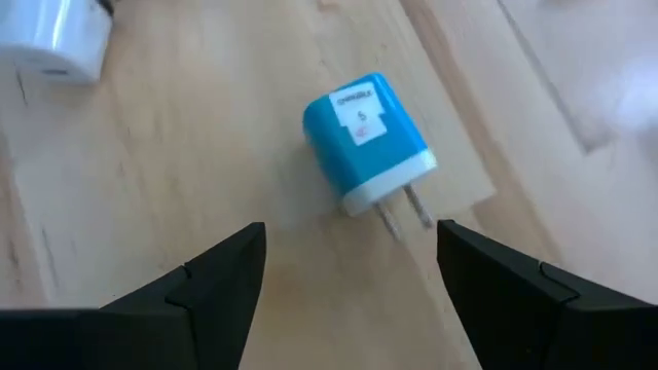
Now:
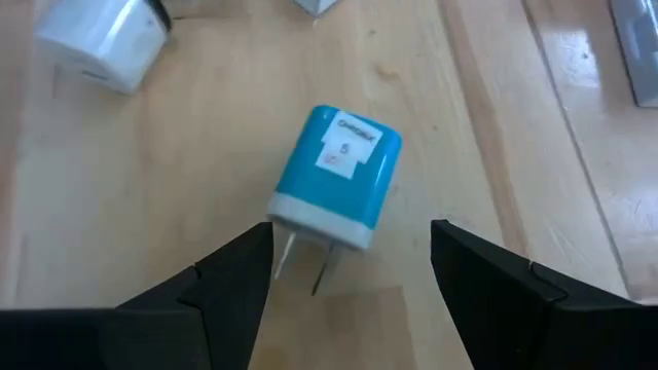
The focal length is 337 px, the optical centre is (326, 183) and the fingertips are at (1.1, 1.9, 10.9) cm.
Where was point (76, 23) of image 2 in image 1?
[22, 22]
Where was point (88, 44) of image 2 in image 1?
[41, 41]
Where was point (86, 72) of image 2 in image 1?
[45, 70]
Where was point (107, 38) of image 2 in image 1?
[56, 31]
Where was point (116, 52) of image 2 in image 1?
[69, 44]
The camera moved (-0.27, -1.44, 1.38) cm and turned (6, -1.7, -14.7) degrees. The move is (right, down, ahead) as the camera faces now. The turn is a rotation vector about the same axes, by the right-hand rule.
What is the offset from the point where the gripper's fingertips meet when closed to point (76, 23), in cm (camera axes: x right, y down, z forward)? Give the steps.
In image 1: (22, 22)
Lens distortion: small
With the camera's turn undone = (22, 22) rotated by (-6, 1.7, 14.7) degrees = (97, 2)
Parallax in x = 97 - 76 = 21 px
Pixels from centre = 97 - 326 = -229 px
Depth = (focal length * move right - pixels from centre * move ahead) / parallax = (337 * (-0.27) - (-229) * 1.38) / 21 = (-90.99 - (-316.02)) / 21 = 225.03 / 21 = 10.7 cm
Right of the camera ≈ -8.1 cm
Down from the camera ≈ -5.2 cm
Offset = (right, down, depth) - fingertips = (-8.1, -5.2, 10.7) - (1.1, 1.9, 10.9) = (-9.2, -7.1, -0.2) cm
Would the fingertips close on that exact spot? no
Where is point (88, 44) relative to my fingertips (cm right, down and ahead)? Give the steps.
In image 1: (41, 41)
Lens distortion: small
With the camera's turn undone = (41, 41) rotated by (-6, 1.7, 14.7) degrees = (108, 22)
Parallax in y = 22 - 44 = -22 px
Pixels from centre = 22 - 183 = -161 px
Depth = (focal length * move down - pixels from centre * move ahead) / parallax = (337 * (-1.44) - (-161) * 1.38) / (-22) = (-485.28 - (-222.18)) / (-22) = -263.1 / (-22) = 12.0 cm
Right of the camera = (x - centre x) * depth / focal length = (88 - 326) * 12.0 / 337 = -8.5 cm
Down from the camera = (y - centre y) * depth / focal length = (44 - 183) * 12.0 / 337 = -4.9 cm
Offset = (right, down, depth) - fingertips = (-8.5, -4.9, 12.0) - (1.1, 1.9, 10.9) = (-9.6, -6.8, 1.1) cm
Would the fingertips close on that exact spot? no
